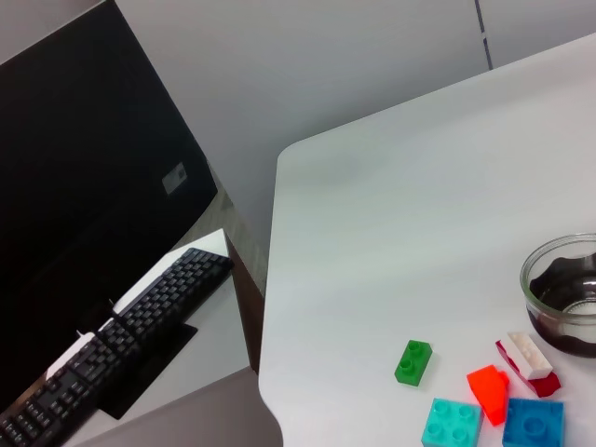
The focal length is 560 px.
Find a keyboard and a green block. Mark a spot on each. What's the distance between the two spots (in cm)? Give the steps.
Keyboard: pixel (42, 421), depth ≈ 78.0 cm
Green block: pixel (416, 354), depth ≈ 40.2 cm
Difference across the image ≈ 47.2 cm
Depth difference = 78.0 - 40.2 = 37.8 cm
Total distance = √(difference across the image² + depth difference²) = √(47.2² + 37.8²) = 60.5 cm
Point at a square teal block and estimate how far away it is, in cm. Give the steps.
Location: (453, 423)
Edges: (426, 421), (480, 431)
Size in the image = √((480 - 426)² + (431 - 421)²) = 55 px
Real size ≈ 3.3 cm
Depth = focal length × real size / size in the image = 560 × 3.3 / 55 = 33.6 cm
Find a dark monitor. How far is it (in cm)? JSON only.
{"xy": [106, 181], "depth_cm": 78.8}
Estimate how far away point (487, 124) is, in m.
0.61
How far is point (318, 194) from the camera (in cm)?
63.5
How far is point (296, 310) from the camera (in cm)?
50.2
